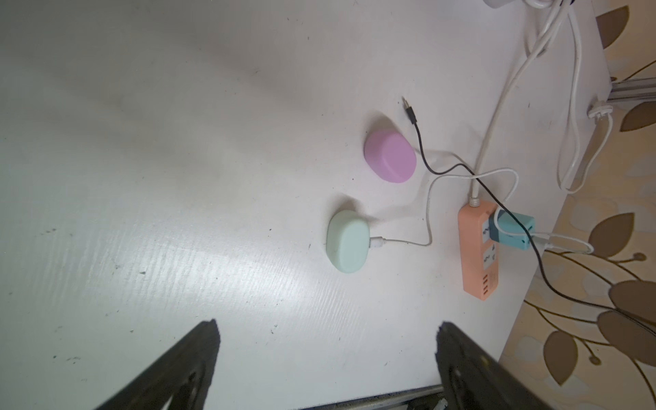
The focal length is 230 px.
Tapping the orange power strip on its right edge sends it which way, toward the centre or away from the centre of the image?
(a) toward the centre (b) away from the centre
a
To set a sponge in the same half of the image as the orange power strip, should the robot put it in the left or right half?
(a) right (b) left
a
